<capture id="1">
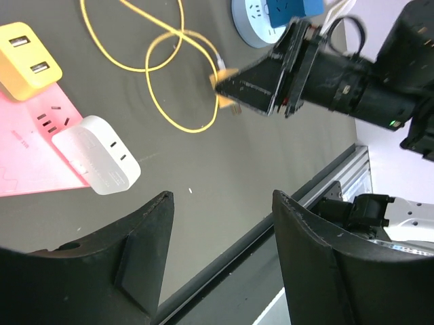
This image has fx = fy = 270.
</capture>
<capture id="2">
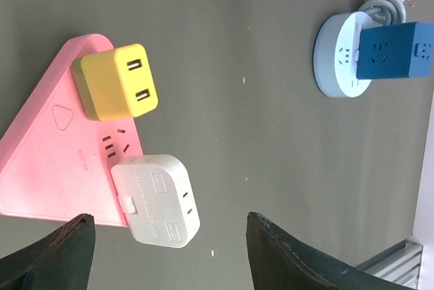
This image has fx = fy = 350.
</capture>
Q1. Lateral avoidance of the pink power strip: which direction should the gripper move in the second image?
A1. right

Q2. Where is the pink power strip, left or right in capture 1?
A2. left

